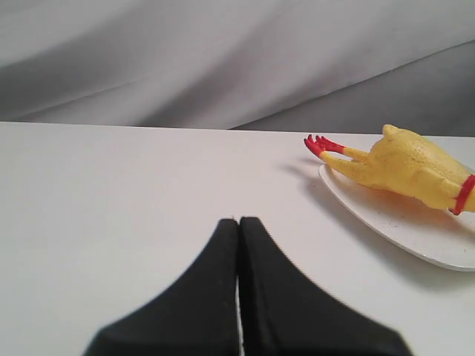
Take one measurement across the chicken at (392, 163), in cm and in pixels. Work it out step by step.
Real size ≈ 8.0 cm
Endpoints: (384, 189), (404, 129)
Apparent size = √((404 - 384)² + (189 - 129)²) = 63 px
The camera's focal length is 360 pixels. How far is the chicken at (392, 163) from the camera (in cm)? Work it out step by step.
Depth = focal length × real size / apparent size = 360 × 8.0 / 63 = 45.7 cm
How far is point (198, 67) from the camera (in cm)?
81.0
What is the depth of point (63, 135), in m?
0.65
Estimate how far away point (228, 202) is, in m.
0.47
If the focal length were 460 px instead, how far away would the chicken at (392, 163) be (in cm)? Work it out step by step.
Depth = focal length × real size / apparent size = 460 × 8.0 / 63 = 58.4 cm
